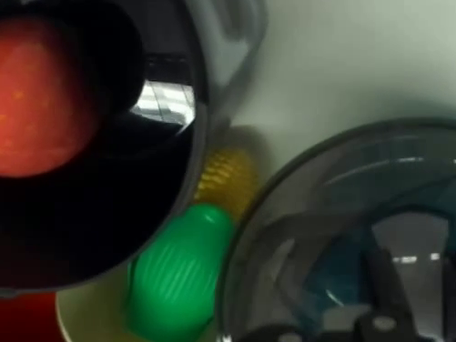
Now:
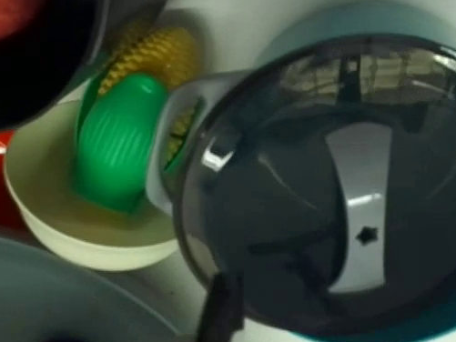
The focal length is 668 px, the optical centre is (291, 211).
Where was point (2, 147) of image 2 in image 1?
hidden
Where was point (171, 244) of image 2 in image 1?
out of view
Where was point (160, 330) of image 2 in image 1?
out of view
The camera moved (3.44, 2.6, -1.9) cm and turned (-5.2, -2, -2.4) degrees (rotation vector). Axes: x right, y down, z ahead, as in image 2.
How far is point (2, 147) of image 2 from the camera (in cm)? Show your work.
Match in image 1: hidden, so can't triangulate
Estimated depth ≈ 29.2 cm
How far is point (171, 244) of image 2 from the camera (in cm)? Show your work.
Match in image 1: out of view, so can't triangulate
Estimated depth ≈ 25.5 cm
